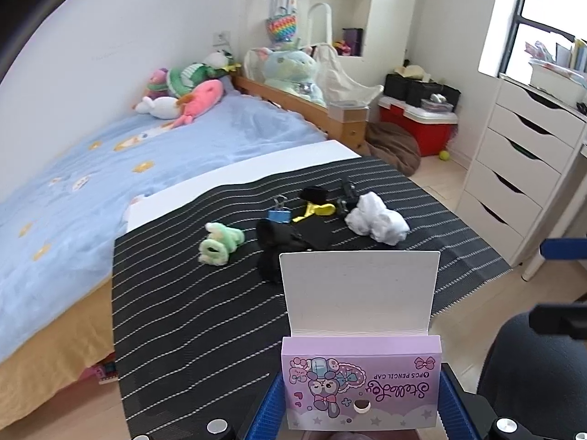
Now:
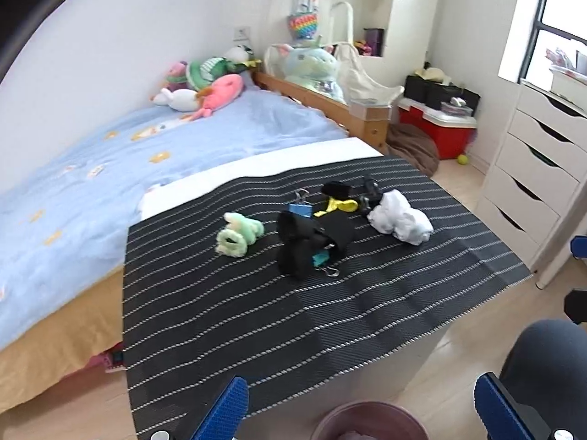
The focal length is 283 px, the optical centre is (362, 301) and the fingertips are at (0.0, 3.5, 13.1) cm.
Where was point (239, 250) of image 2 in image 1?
[221, 258]
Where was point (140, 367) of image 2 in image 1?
[132, 377]
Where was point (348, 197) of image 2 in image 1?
[326, 201]
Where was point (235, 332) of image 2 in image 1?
[220, 338]
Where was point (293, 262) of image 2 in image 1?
[272, 268]
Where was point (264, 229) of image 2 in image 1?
[244, 236]
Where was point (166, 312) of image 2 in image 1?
[154, 322]
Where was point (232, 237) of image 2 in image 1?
[214, 246]
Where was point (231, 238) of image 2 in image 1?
[212, 248]
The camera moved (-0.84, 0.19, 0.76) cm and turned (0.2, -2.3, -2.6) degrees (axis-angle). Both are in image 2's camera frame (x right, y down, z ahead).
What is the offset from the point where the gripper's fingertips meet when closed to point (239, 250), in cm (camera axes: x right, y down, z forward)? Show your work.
Match in image 1: (221, 258)
Lens distortion: too large to triangulate
Depth by eye ≈ 24.2 cm
Right of the camera ≈ -11.3 cm
Down from the camera ≈ -4.7 cm
Offset = (right, down, depth) − fingertips = (-11.3, -4.7, 24.2) − (0.0, 3.5, 13.1) = (-11.3, -8.2, 11.1) cm
Between the fingers? no
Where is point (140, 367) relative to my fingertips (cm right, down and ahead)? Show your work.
Match in image 1: (132, 377)
Lens distortion: too large to triangulate
Depth by eye ≈ 18.1 cm
Right of the camera ≈ -18.9 cm
Down from the camera ≈ 5.7 cm
Offset = (right, down, depth) − fingertips = (-18.9, 5.7, 18.1) − (0.0, 3.5, 13.1) = (-18.9, 2.2, 5.0) cm
Between the fingers? no
